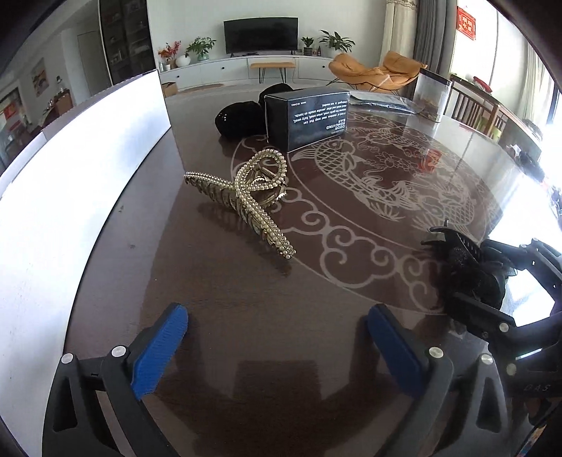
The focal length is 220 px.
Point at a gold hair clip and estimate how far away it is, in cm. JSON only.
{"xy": [246, 197], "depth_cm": 13.2}
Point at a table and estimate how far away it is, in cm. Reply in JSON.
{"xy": [246, 334], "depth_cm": 10.8}
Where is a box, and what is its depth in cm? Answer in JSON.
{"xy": [309, 116], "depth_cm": 18.8}
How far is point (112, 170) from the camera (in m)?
0.160
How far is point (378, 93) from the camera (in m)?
0.369
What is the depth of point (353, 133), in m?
0.243
